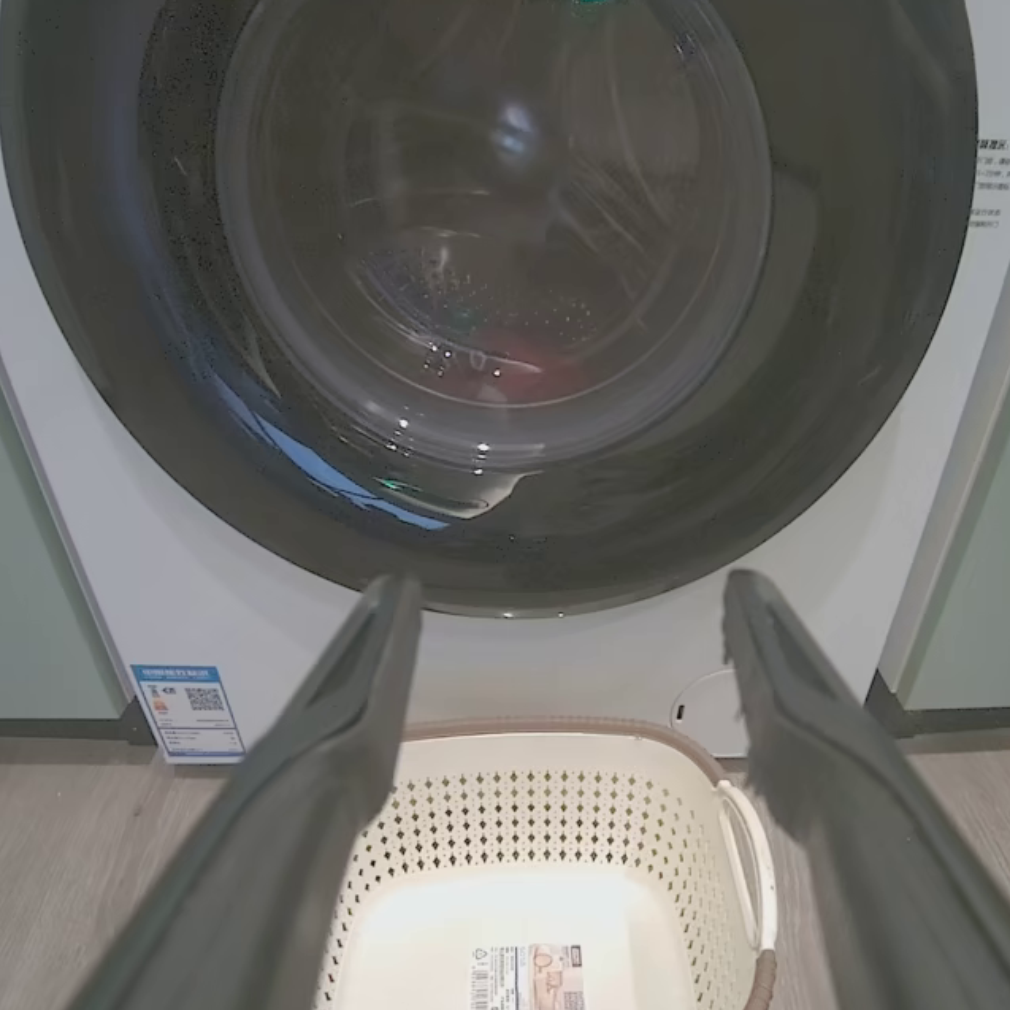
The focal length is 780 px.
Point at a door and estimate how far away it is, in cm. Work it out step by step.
Location: (880, 273)
Opposite edges: (42, 286), (950, 286)
Size in the image = 950 - 42 = 908 px
True size ≈ 47.8 cm
Distance from the camera = focal length * true size / size in the image = 780 * 47.8 / 908 = 41.1 cm
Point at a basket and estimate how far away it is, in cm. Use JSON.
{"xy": [725, 888], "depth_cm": 50.5}
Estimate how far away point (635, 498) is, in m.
0.49
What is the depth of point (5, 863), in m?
0.64
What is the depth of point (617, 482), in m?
0.49
